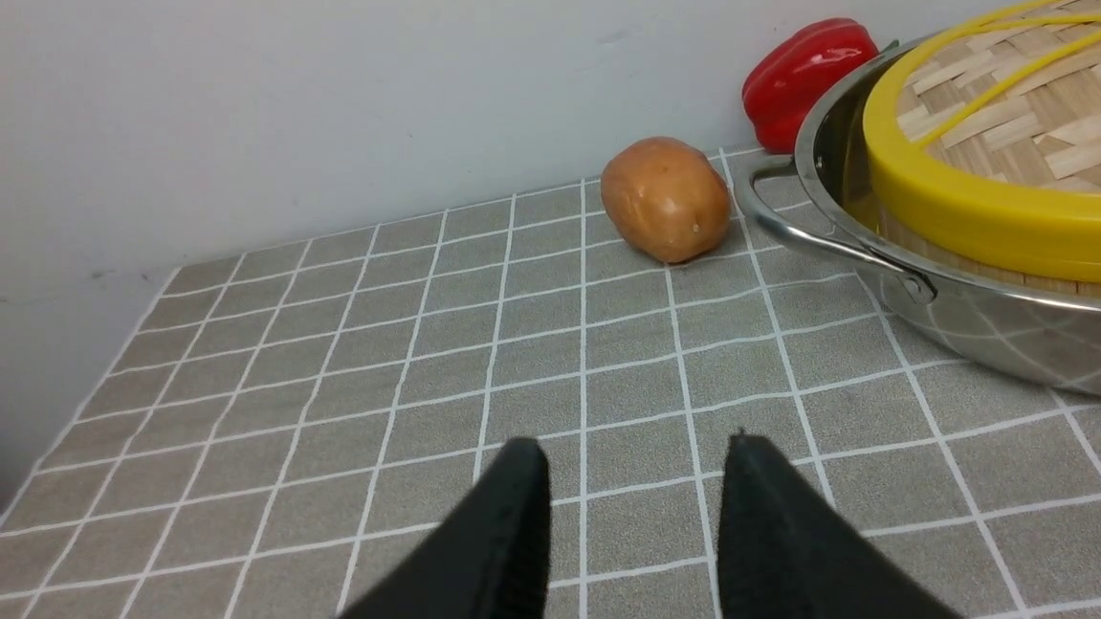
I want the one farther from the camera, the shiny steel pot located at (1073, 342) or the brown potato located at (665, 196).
The brown potato.
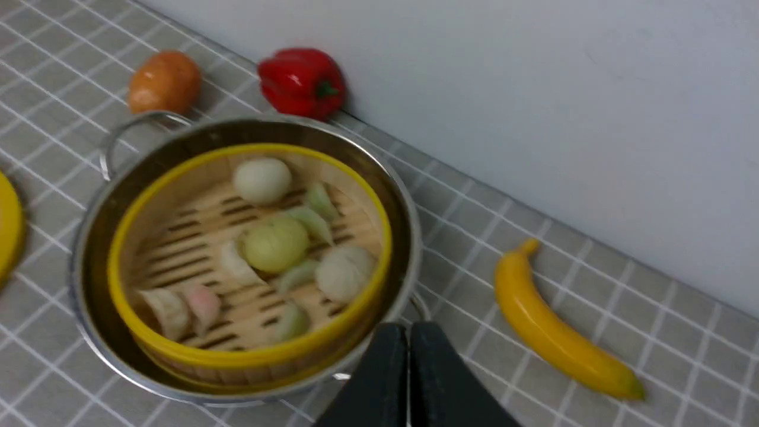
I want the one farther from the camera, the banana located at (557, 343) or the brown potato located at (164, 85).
The brown potato.
